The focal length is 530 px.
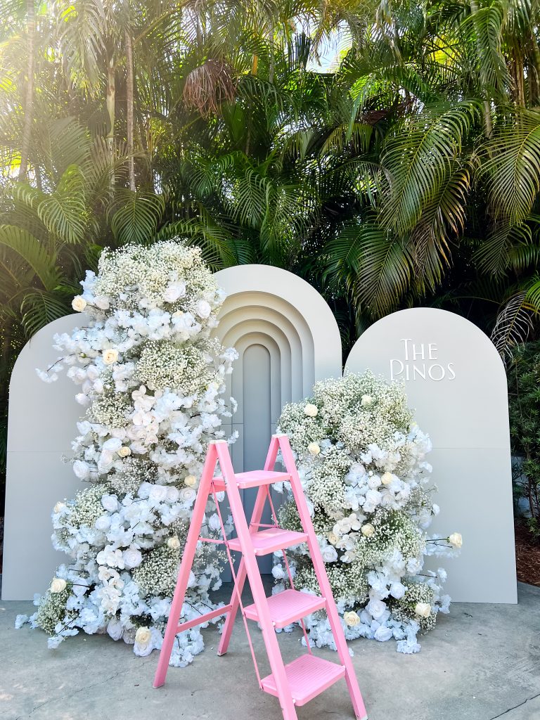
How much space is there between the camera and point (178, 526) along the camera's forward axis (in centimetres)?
369

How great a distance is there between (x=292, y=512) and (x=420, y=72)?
16.1ft

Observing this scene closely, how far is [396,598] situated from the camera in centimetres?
352

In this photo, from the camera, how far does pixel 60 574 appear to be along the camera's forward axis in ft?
12.3

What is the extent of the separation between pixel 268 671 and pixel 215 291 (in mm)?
2556

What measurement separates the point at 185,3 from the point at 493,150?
3.49m

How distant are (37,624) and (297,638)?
5.96 feet

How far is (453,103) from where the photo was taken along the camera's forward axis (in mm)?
4965

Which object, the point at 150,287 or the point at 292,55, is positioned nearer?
the point at 150,287

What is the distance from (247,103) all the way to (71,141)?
6.83 ft

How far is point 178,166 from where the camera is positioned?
6398 mm

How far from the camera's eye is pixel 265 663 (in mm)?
3225

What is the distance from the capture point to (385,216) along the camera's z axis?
5.13 meters

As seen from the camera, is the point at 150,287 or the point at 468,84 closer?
the point at 150,287

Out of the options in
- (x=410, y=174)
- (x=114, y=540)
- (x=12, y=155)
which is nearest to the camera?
(x=114, y=540)

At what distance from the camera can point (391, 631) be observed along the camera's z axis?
353cm

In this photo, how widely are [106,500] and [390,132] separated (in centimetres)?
448

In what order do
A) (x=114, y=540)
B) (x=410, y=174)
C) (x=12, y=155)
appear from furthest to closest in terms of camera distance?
(x=12, y=155)
(x=410, y=174)
(x=114, y=540)

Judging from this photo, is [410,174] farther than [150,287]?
Yes

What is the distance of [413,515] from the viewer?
3918 millimetres

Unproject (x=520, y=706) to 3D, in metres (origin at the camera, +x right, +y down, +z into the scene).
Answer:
(1.29, 1.78, 2.74)

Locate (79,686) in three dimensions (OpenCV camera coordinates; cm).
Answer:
(-106, 183, 298)

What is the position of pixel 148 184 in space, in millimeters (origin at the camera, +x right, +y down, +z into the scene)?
(-1445, -2078, 6301)
